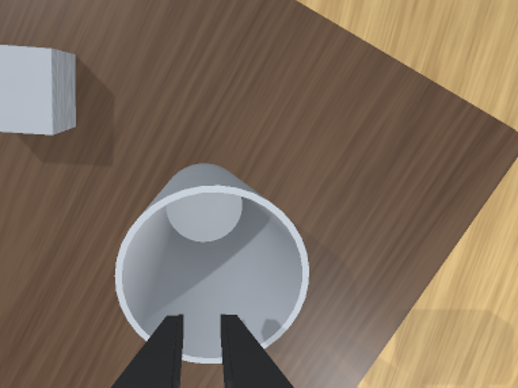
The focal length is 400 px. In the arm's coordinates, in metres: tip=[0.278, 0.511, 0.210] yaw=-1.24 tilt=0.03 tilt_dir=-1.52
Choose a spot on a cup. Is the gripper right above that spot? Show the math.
Cup: pixel (212, 262)
Where the gripper would land: (196, 210)
Offset right in the picture ≈ 0.010 m
Offset up in the picture ≈ -0.028 m
Picture right, in the arm's axes = (cos(yaw), sin(yaw)) = (cos(-1.24), sin(-1.24)) = (0.325, -0.946)
Picture up, in the arm's axes = (-sin(yaw), cos(yaw)) = (0.946, 0.325)
Move = offset right * picture right + offset up * picture up = 0.010 * (0.325, -0.946) + (-0.028) * (0.946, 0.325) = (-0.023, -0.019) m
New position = tip + move = (0.278, 0.511) + (-0.023, -0.019) = (0.255, 0.492) m
Length of the move = sqrt((-0.023)^2 + (-0.019)^2) = 0.030 m
Lined up (within 0.02 m)? 0.030 >= 0.02, so no
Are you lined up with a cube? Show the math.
Cube: pixel (19, 88)
Where the gripper would land: (196, 210)
Offset right in the picture ≈ -0.099 m
Offset up in the picture ≈ 0.085 m
Picture right, in the arm's axes = (cos(yaw), sin(yaw)) = (cos(-1.24), sin(-1.24)) = (0.325, -0.946)
Picture up, in the arm's axes = (-sin(yaw), cos(yaw)) = (0.946, 0.325)
Move = offset right * picture right + offset up * picture up = -0.099 * (0.325, -0.946) + 0.085 * (0.946, 0.325) = (0.048, 0.121) m
New position = tip + move = (0.278, 0.511) + (0.048, 0.121) = (0.326, 0.632) m
Length of the move = sqrt(0.048^2 + 0.121^2) = 0.130 m
Lined up (within 0.02 m)? 0.130 >= 0.02, so no
